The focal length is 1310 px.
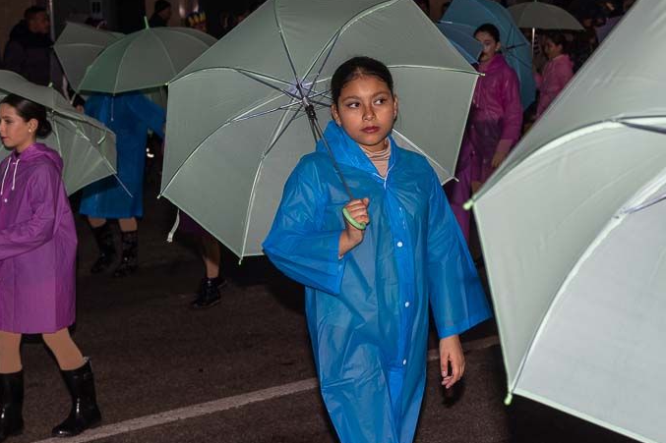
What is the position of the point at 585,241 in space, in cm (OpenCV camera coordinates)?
(53, 4, 276)

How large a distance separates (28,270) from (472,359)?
2773 mm

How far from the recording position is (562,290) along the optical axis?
2787 mm

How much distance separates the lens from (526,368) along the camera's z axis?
2.85 meters

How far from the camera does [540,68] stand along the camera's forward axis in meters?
16.9

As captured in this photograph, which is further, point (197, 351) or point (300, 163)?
point (197, 351)

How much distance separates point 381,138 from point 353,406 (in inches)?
37.5

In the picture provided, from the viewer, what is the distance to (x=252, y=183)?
5.78 meters

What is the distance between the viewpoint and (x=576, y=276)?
2779 millimetres

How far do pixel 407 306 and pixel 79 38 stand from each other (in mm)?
7365

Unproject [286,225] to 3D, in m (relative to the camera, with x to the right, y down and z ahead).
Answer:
(-0.16, 0.01, 4.67)

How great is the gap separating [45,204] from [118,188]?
4251mm

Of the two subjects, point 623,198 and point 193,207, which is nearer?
point 623,198

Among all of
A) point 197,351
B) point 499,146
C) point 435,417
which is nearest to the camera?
point 435,417

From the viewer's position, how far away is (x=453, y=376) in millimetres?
4791

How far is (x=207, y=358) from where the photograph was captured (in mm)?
8041

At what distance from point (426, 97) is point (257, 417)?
6.39ft

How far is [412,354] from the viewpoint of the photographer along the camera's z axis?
4.69 meters

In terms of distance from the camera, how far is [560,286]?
9.18 feet

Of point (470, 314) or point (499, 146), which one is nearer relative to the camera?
point (470, 314)

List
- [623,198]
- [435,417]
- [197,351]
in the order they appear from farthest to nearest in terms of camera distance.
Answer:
[197,351] → [435,417] → [623,198]

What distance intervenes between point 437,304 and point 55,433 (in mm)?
2592

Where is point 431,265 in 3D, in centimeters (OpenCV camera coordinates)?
(36, 16, 481)
